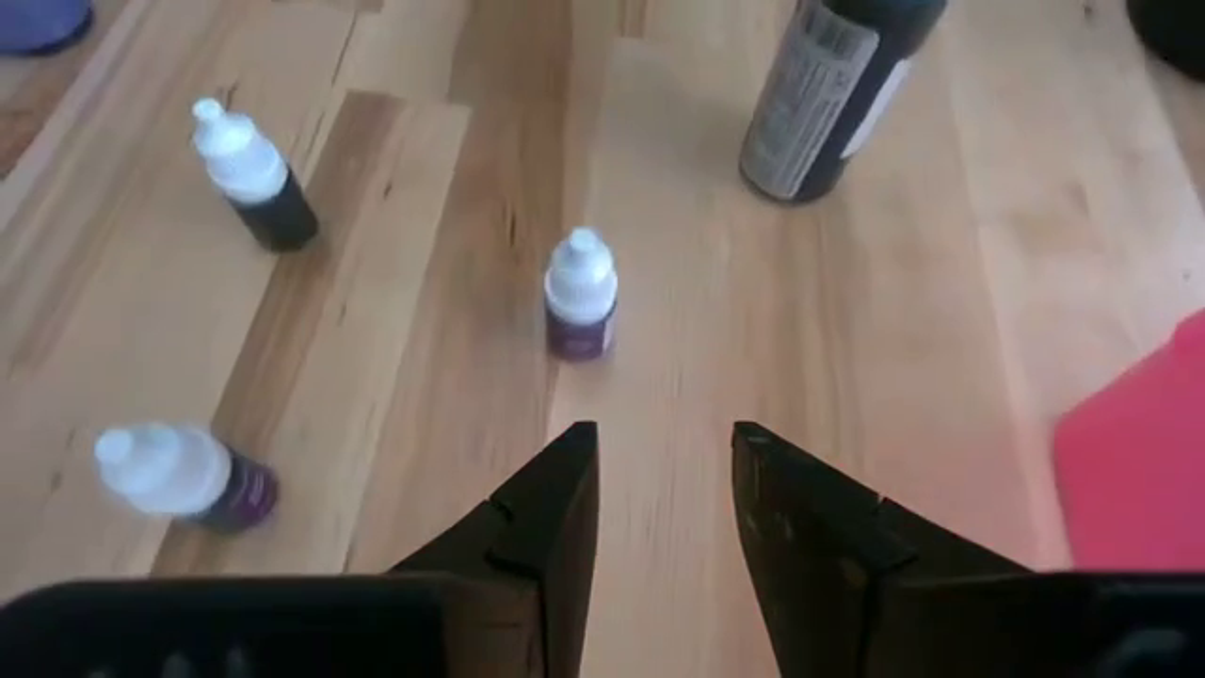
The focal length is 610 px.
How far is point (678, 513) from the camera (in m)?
0.16
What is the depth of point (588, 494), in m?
0.09
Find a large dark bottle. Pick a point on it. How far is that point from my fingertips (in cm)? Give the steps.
Where the fingertips would meet: at (672, 444), depth ≈ 10.9 cm
Large dark bottle: at (855, 38), depth ≈ 14.9 cm
Forward = object depth - fingertip depth = 14.9 - 10.9 = 4.0 cm
Right of the fingertips ≈ 4.9 cm
Down from the fingertips ≈ -9.3 cm
Straight-line distance = sqrt(forward^2 + right^2 + down^2) = sqrt(4.0^2 + 4.9^2 + (-9.3)^2) = 11.2 cm
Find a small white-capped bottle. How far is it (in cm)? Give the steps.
Pixel: (578, 279)
Opposite edges: (545, 294), (616, 294)
Size in pixels = 616 - 545 = 71 px
Real size ≈ 1.7 cm
Depth = focal length * real size / size in pixels = 610 * 1.7 / 71 = 14.6 cm
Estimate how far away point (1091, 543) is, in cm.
15.7
